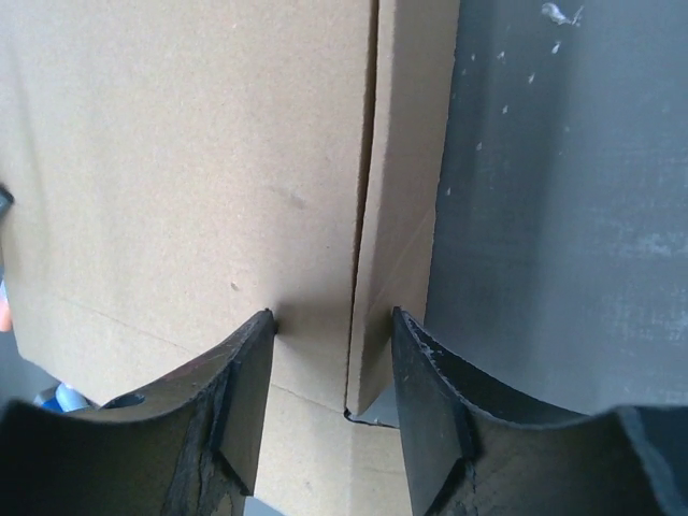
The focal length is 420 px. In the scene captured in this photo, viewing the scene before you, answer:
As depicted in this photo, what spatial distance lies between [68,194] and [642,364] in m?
0.258

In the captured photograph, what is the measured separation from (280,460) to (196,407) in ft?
0.348

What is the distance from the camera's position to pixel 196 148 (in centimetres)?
15.0

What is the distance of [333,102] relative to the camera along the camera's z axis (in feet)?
0.383

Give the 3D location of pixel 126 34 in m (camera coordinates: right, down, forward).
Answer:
(-0.082, -0.086, 0.157)

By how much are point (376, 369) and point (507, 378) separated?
0.065 m

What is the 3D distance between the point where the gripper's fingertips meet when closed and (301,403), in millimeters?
32

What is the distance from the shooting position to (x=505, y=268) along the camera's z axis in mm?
165

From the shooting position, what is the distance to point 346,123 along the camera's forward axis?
116mm

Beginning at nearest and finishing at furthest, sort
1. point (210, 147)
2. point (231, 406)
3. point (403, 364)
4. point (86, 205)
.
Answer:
1. point (231, 406)
2. point (403, 364)
3. point (210, 147)
4. point (86, 205)

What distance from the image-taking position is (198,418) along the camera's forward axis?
0.070 metres

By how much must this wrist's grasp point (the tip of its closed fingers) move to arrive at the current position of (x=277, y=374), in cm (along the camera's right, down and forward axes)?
(-2.0, 2.1, 0.3)

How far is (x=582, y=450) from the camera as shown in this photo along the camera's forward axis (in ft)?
0.132

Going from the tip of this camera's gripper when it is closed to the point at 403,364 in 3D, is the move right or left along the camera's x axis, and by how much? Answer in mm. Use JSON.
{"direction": "right", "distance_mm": 21}

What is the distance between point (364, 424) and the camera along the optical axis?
14.0cm

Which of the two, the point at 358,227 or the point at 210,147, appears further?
the point at 210,147

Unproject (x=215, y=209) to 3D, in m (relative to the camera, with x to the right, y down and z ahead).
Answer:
(-0.046, -0.019, 0.151)

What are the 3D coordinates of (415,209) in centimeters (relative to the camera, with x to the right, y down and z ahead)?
(2.5, -1.8, 14.5)

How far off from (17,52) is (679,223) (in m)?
0.306

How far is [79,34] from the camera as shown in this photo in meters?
0.173

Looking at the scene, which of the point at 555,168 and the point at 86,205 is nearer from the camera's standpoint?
the point at 555,168

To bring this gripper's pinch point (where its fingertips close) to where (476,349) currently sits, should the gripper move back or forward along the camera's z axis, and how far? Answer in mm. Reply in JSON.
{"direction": "forward", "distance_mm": 28}

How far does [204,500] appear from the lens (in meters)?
0.073

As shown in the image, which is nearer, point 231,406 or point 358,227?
point 231,406

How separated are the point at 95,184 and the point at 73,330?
9.7cm

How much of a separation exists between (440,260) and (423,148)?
5.4cm

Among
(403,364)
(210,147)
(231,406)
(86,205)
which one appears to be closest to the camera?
(231,406)
